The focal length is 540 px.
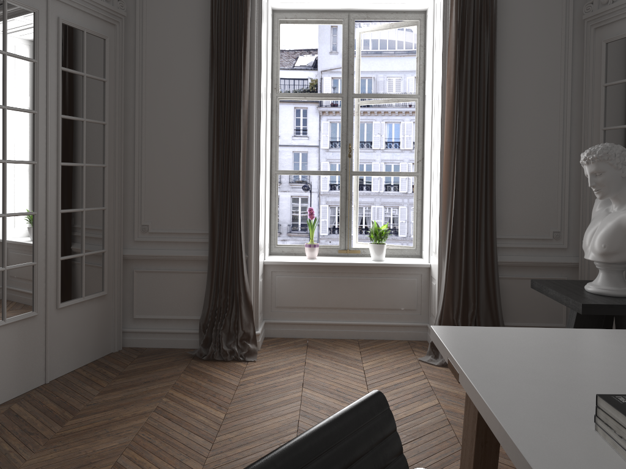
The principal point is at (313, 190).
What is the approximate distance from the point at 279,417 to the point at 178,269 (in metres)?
1.74

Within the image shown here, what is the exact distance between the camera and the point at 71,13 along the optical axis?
12.6ft

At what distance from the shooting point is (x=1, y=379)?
3.34 metres

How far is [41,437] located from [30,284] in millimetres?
1030

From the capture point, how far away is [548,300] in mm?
4432

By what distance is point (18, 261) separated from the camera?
3.45m

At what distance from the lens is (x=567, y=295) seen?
3210 mm

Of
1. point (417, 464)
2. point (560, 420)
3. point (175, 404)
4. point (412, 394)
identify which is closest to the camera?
point (560, 420)

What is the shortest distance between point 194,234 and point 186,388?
1.30 meters

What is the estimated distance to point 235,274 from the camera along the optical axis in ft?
14.3

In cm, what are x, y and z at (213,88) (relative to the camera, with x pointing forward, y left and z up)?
(438, 80, 83)

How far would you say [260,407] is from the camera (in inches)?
132

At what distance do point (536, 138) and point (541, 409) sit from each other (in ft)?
10.6

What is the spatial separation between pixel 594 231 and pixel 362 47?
5.29m

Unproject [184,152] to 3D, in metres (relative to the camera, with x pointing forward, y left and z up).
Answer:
(4.49, 1.06, 0.32)

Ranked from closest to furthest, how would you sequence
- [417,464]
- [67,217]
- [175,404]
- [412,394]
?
[417,464]
[175,404]
[412,394]
[67,217]

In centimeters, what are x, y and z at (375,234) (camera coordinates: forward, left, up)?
(491, -57, -40)

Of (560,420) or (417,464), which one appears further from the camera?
(417,464)

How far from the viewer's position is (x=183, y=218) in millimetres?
4503

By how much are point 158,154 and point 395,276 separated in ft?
7.59

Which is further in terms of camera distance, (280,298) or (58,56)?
(280,298)

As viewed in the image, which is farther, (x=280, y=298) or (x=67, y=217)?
(x=280, y=298)

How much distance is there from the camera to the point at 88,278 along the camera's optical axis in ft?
13.4
